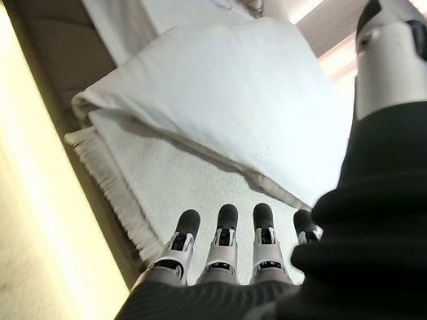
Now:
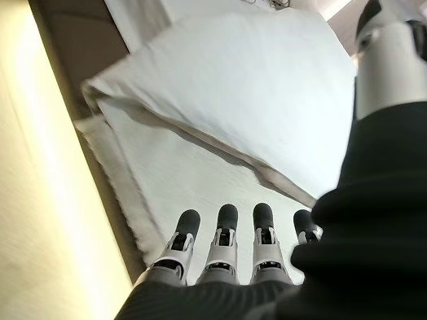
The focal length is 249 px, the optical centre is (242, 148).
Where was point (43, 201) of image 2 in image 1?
[27, 215]
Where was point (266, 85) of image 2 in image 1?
[252, 95]
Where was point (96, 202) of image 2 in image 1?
[86, 213]
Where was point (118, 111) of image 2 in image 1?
[109, 122]
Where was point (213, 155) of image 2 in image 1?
[207, 164]
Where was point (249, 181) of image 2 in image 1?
[242, 186]
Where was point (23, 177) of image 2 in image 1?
[4, 190]
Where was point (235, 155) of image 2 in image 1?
[226, 162]
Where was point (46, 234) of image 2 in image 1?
[33, 248]
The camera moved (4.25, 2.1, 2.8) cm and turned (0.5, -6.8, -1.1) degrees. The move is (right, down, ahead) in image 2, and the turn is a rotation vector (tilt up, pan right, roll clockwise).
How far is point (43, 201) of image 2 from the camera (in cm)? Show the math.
In image 1: (27, 215)
Lens distortion: small
Without the rotation = (27, 215) rotated by (-0.5, 6.8, 1.1) degrees = (72, 208)
Shift in x = 72 - 43 = 29 px
Pixels from centre = 72 - 242 = -170 px
Depth = (focal length * move right - pixels from centre * move ahead) / shift = (249 * 4.25 - (-170) * 2.8) / 29 = (1058.25 - (-476)) / 29 = 1534.25 / 29 = 52.9 cm
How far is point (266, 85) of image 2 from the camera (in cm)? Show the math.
In image 1: (252, 95)
Lens distortion: small
Without the rotation = (252, 95) rotated by (-0.5, 6.8, 1.1) degrees = (283, 97)
Shift in x = 283 - 266 = 17 px
Pixels from centre = 283 - 242 = 41 px
Depth = (focal length * move right - pixels from centre * move ahead) / shift = (249 * 4.25 - 41 * 2.8) / 17 = (1058.25 - 114.8) / 17 = 943.45 / 17 = 55.5 cm
